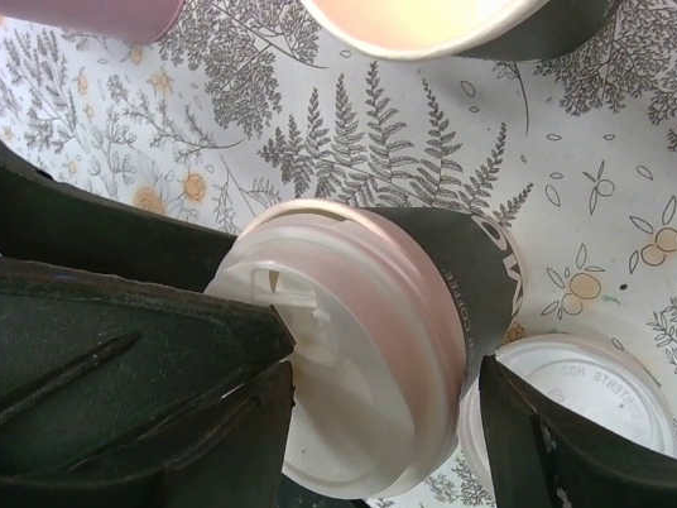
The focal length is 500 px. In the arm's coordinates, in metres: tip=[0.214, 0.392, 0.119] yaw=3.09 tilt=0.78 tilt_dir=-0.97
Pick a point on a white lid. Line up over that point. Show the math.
White lid: at (585, 375)
Where the gripper would land: (386, 372)
Error right in the image ≈ 0.042 m
Error up in the image ≈ -0.027 m
Image right, in the arm's axes = (cos(yaw), sin(yaw)) = (cos(3.09), sin(3.09)) = (-0.999, 0.052)
Image up, in the arm's axes = (-sin(yaw), cos(yaw)) = (-0.052, -0.999)
Move = error right × image right + error up × image up = 0.042 × (-0.999, 0.052) + (-0.027) × (-0.052, -0.999) = (-0.041, 0.029) m
New position = tip + move = (0.214, 0.392) + (-0.041, 0.029) = (0.173, 0.421) m
Distance to move = √((-0.041)² + 0.029²) = 0.050 m
Lined up before moving (within 0.02 m)? 0.050 ≥ 0.02, so no
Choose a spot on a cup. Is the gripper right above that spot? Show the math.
Cup: at (394, 300)
Where the gripper would land: (386, 372)
Error right in the image ≈ 0.010 m
Error up in the image ≈ 0.026 m
Image right, in the arm's axes = (cos(yaw), sin(yaw)) = (cos(3.09), sin(3.09)) = (-0.999, 0.052)
Image up, in the arm's axes = (-sin(yaw), cos(yaw)) = (-0.052, -0.999)
Move = error right × image right + error up × image up = 0.010 × (-0.999, 0.052) + 0.026 × (-0.052, -0.999) = (-0.011, -0.025) m
New position = tip + move = (0.214, 0.392) + (-0.011, -0.025) = (0.203, 0.367) m
Distance to move = √((-0.011)² + (-0.025)²) = 0.027 m
Lined up (within 0.02 m)? 0.027 ≥ 0.02, so no
